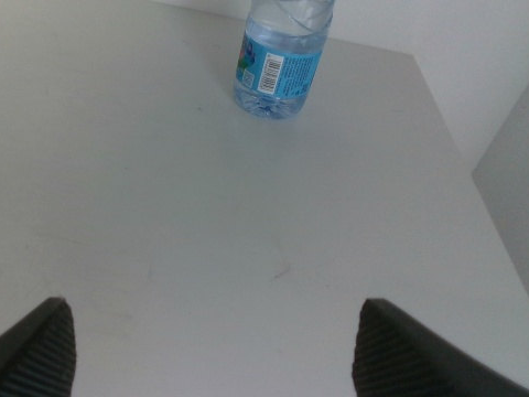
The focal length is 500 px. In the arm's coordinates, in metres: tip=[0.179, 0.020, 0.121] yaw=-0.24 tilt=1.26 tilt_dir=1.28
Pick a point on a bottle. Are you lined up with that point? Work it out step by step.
Bottle: pixel (288, 23)
Going straight down, the gripper lands: below the picture
Gap right in the picture: about 0.067 m
Gap up in the picture: about 0.304 m
Picture right, in the arm's axes = (cos(yaw), sin(yaw)) = (cos(-0.24), sin(-0.24)) = (0.971, -0.238)
Picture up, in the arm's axes = (-sin(yaw), cos(yaw)) = (0.238, 0.971)
Move = gap right * picture right + gap up * picture up = 0.067 * (0.971, -0.238) + 0.304 * (0.238, 0.971) = (0.137, 0.279) m
Goal = tip + move = (0.179, 0.020) + (0.137, 0.279) = (0.316, 0.299) m
Distance to move = sqrt(0.137^2 + 0.279^2) = 0.311 m
Lined up (within 0.02 m)? 0.311 >= 0.02, so no
